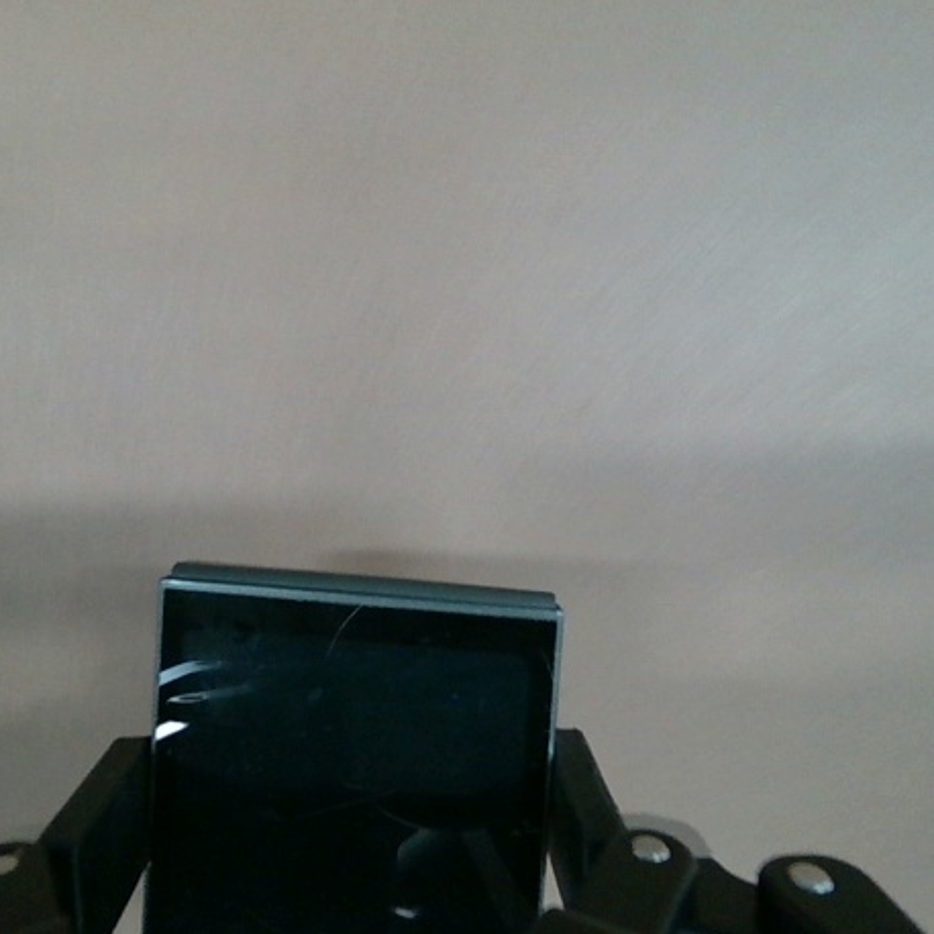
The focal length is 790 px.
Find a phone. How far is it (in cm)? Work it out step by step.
Position in the image: (351, 749)
Opposite edges: (154, 759), (547, 778)
Size in the image = sqrt((547 - 154)^2 + (778 - 759)^2) = 393 px
Real size ≈ 6.9 cm
Distance = focal length * real size / size in the image = 790 * 6.9 / 393 = 13.9 cm
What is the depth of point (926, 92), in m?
0.190
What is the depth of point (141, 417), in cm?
19.6
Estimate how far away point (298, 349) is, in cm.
19.5
